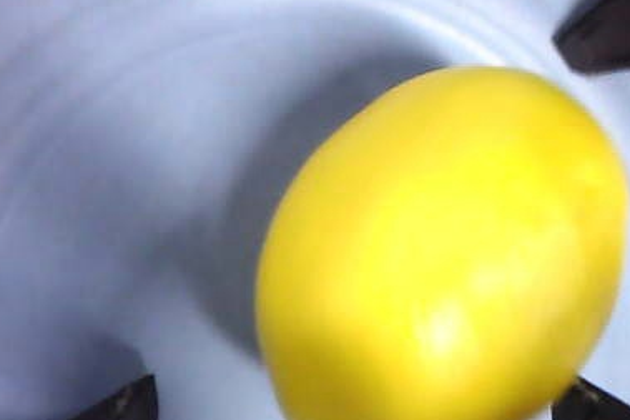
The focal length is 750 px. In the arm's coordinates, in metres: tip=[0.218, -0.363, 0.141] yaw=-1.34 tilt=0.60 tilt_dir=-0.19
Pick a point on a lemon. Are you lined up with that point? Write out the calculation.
Lemon: pixel (439, 269)
Spot straight below the gripper: (357, 398)
Offset right in the image ≈ 0.000 m
Offset up in the image ≈ 0.017 m
Image right, in the arm's axes = (cos(yaw), sin(yaw)) = (cos(-1.34), sin(-1.34)) = (0.229, -0.973)
Image up, in the arm's axes = (-sin(yaw), cos(yaw)) = (0.973, 0.229)
Move = offset right * image right + offset up * image up = 0.000 * (0.229, -0.973) + 0.017 * (0.973, 0.229) = (0.017, 0.004) m
Goal = tip + move = (0.218, -0.363) + (0.017, 0.004) = (0.235, -0.359) m
Length of the move = sqrt(0.017^2 + 0.004^2) = 0.017 m
Lined up (within 0.02 m)? 0.017 < 0.02, so yes
